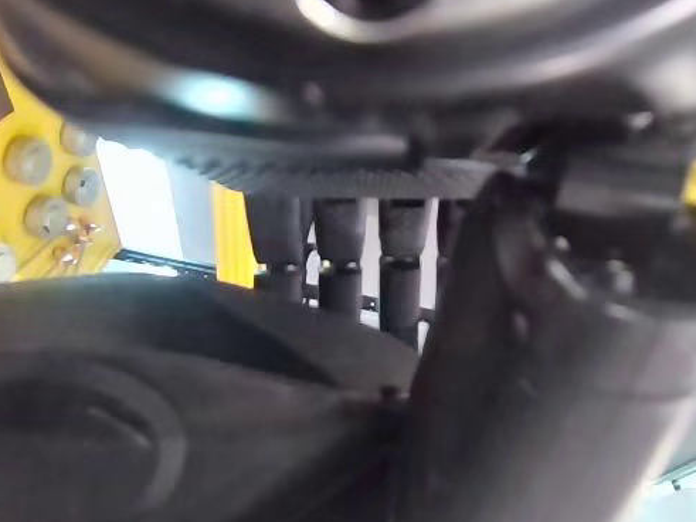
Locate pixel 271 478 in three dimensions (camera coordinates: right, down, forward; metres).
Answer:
(-0.010, 0.028, 0.053)

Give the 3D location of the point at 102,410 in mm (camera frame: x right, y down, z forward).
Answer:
(-39, 24, 69)

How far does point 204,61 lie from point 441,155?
0.029 m

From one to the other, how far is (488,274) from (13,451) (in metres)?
0.076

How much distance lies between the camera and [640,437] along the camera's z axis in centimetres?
3.4

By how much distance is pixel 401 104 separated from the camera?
0.049 m

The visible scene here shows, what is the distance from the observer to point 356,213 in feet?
0.382

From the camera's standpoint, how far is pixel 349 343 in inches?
2.69

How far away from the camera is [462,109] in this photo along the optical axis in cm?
4.9

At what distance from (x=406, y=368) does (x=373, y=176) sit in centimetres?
3.0

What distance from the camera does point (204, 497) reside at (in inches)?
3.53

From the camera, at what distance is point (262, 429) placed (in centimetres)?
5.2

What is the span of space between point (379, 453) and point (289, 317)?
26 millimetres

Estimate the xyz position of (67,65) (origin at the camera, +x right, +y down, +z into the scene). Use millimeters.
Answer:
(-29, -20, 47)

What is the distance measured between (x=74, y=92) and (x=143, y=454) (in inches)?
3.16

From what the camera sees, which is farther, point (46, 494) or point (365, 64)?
point (46, 494)

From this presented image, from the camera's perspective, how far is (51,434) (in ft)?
0.228

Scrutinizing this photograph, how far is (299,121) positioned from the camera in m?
0.051

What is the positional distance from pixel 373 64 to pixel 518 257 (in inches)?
1.05

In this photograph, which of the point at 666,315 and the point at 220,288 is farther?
the point at 220,288

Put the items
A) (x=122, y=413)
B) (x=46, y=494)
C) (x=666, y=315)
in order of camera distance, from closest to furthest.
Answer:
(x=666, y=315) → (x=122, y=413) → (x=46, y=494)

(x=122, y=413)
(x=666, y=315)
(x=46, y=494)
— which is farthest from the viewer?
(x=46, y=494)
